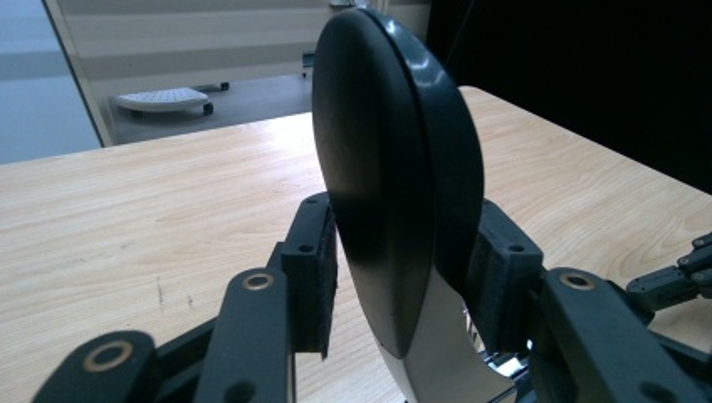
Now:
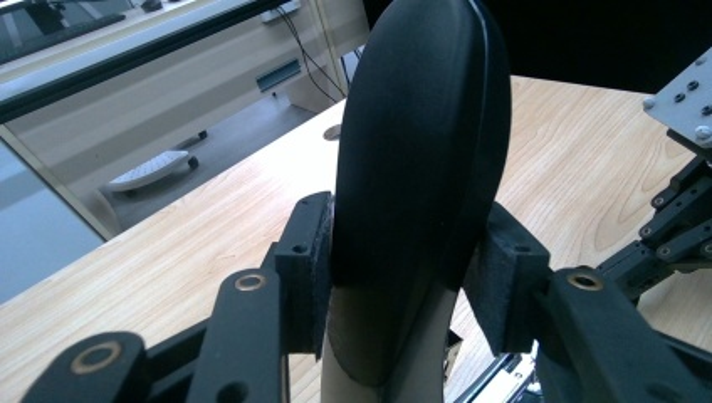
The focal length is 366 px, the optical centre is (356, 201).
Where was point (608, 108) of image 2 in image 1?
[641, 179]
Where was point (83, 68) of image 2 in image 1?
out of view
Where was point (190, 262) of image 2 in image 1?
[255, 178]
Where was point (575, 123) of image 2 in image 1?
[612, 181]
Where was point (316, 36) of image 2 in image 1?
hidden
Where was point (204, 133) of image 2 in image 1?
[226, 85]
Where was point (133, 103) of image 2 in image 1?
[183, 29]
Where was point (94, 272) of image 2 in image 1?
[157, 157]
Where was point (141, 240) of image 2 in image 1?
[206, 146]
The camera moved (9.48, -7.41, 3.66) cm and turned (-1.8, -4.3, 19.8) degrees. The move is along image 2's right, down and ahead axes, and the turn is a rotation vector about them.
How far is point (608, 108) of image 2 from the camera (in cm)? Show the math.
Match in image 1: (641, 179)
Lens distortion: small
Without the rotation = (641, 179) rotated by (1.8, 4.3, -19.8) degrees = (661, 59)
Parallax in x = 661 - 608 = 53 px
Pixels from centre = 661 - 356 = 305 px
Depth = (focal length * move right - pixels from centre * move ahead) / parallax = (366 * 9.48 - 305 * 3.66) / 53 = (3469.68 - 1116.3) / 53 = 2353.38 / 53 = 44.4 cm
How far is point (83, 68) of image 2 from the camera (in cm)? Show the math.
Match in image 1: out of view, so can't triangulate
Estimated depth: about 92.8 cm
